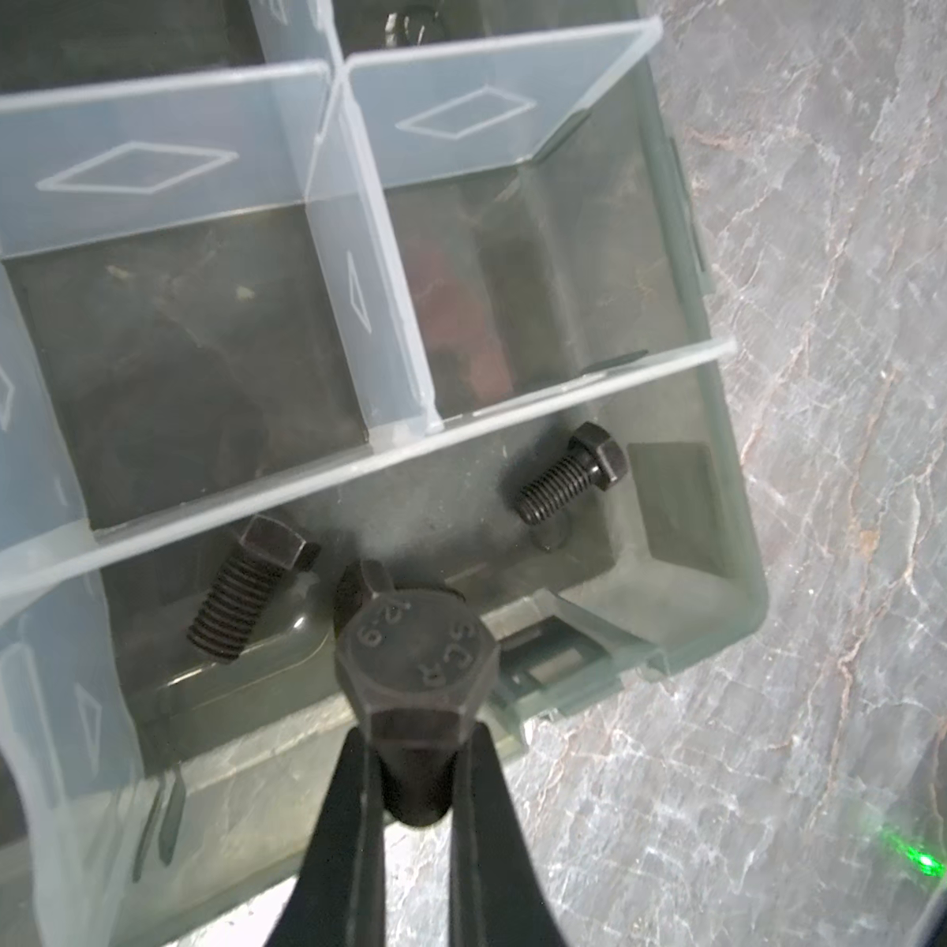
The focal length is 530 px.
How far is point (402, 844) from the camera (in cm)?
15.2
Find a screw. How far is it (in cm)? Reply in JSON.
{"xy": [593, 465], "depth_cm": 16.2}
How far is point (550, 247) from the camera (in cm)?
16.4
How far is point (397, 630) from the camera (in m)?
0.091
